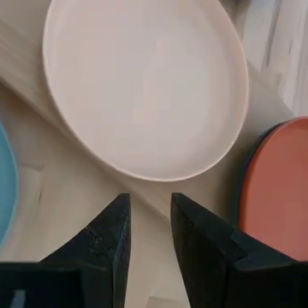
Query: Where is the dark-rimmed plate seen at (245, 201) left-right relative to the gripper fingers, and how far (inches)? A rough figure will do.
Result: right: 3 inches
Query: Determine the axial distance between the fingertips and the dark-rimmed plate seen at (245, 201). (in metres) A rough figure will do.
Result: 0.11 metres
